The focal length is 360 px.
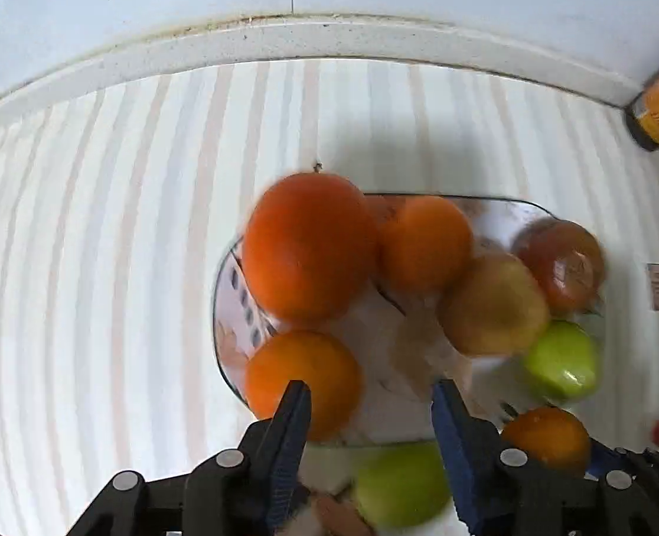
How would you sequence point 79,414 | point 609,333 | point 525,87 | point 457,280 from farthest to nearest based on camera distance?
point 525,87
point 609,333
point 79,414
point 457,280

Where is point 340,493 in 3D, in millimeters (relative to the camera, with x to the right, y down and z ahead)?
(4, 149, 208)

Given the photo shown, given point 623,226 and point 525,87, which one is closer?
point 623,226

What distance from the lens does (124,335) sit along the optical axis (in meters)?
0.233

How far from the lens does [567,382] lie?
0.573 feet

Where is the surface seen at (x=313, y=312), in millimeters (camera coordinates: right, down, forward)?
(-8, 23, 186)

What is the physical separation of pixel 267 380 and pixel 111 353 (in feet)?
0.475

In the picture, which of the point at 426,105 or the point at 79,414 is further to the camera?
the point at 426,105

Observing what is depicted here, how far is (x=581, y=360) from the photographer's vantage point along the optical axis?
17.5 cm

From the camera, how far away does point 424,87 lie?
29.2cm

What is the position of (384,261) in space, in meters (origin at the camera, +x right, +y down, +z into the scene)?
(0.030, -0.004, 0.199)

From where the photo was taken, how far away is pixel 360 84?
290 mm

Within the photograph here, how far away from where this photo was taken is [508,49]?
271 millimetres

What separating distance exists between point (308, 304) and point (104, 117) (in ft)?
0.944

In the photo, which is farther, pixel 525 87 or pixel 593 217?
pixel 525 87

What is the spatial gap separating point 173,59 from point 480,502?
0.378 meters

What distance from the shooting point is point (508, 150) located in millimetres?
278

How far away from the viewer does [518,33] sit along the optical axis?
26.0cm

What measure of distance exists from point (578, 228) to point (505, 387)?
4.67 inches

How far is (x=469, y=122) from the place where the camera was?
0.284 meters

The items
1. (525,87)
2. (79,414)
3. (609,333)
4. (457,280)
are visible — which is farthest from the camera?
(525,87)

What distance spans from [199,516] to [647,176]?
1.544ft

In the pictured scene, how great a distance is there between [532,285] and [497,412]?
88 millimetres
